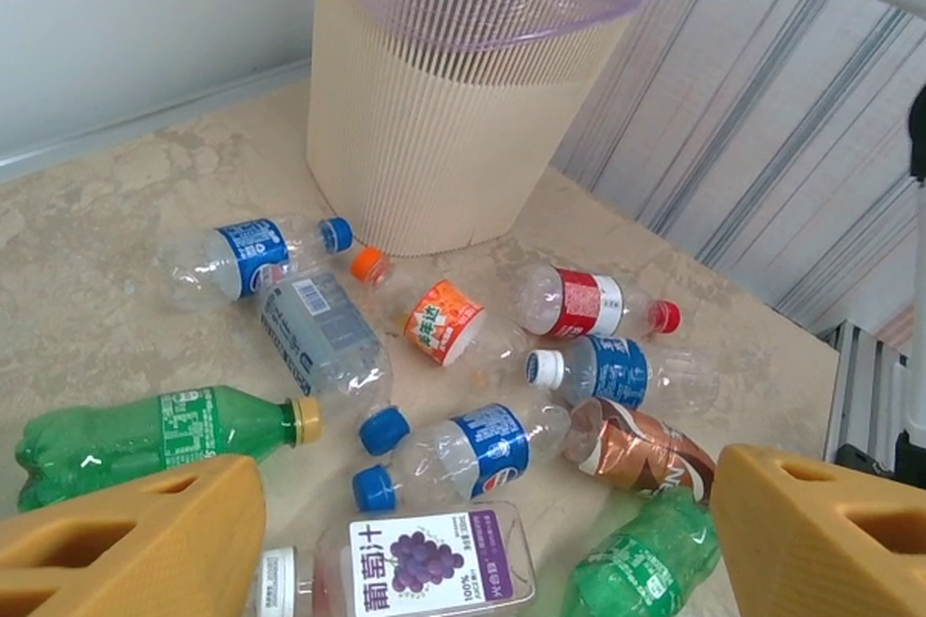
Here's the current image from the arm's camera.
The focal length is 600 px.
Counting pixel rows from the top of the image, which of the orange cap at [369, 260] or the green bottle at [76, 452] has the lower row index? the orange cap
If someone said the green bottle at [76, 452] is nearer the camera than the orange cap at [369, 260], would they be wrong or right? right
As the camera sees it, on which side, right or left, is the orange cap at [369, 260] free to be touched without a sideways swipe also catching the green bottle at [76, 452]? right
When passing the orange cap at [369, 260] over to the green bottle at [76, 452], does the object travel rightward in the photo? no
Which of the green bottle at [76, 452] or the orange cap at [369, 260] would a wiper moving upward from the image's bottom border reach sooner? the green bottle
